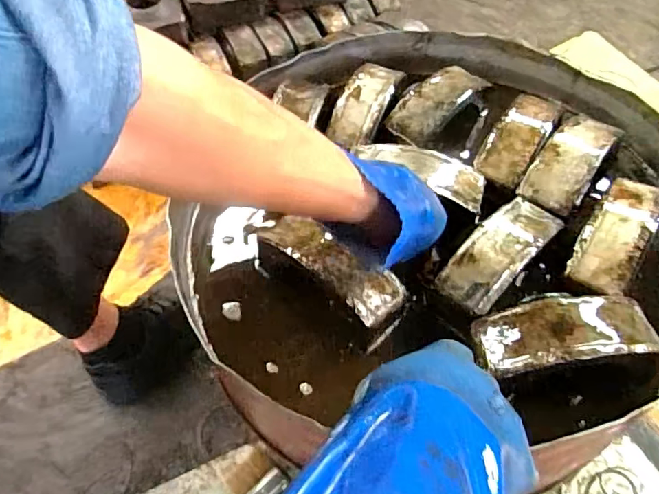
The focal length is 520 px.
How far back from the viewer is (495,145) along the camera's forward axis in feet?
2.00

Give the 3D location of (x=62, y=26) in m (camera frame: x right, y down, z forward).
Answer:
(-0.119, -0.099, 0.233)

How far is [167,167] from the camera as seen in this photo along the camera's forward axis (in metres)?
0.32

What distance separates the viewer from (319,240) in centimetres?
52.4

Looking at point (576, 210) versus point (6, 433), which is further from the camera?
point (6, 433)

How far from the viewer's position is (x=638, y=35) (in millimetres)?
1486

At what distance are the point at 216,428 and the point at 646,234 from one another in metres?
0.64

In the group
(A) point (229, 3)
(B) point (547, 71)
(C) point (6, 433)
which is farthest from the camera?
(A) point (229, 3)

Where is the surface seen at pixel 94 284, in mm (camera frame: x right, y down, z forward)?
(-306, 49, 680)

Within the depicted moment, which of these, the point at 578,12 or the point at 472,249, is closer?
the point at 472,249

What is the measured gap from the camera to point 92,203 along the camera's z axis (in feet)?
2.44

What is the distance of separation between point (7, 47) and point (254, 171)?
0.16m

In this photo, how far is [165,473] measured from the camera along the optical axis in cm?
76.6

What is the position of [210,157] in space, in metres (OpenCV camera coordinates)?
(-0.074, -0.056, 0.326)

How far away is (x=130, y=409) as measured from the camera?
0.84 m

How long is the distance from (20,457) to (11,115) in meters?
0.76

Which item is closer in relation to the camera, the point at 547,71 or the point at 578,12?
the point at 547,71

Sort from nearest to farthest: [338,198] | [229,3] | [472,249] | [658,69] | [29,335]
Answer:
[338,198] < [472,249] < [29,335] < [229,3] < [658,69]

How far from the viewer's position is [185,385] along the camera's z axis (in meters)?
0.85

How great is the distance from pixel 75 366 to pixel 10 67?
778mm

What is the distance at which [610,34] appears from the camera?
149.3cm

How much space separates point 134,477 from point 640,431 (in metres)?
0.76

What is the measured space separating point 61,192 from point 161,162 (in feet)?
0.20
